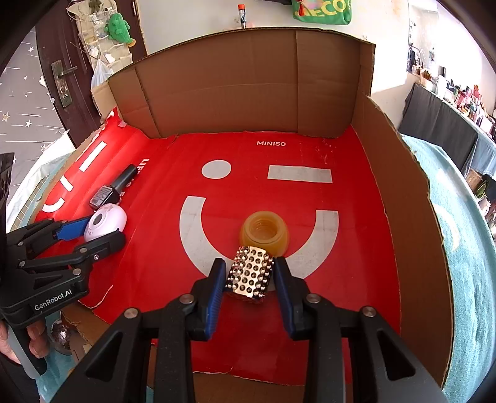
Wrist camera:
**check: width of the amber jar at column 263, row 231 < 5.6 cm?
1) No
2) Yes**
2

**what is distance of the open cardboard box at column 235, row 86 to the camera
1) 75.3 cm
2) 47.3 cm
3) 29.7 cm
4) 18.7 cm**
4

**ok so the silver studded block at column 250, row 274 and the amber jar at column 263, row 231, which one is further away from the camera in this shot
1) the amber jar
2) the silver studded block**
1

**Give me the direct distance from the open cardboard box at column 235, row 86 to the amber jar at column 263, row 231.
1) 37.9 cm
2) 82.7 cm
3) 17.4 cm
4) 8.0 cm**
3

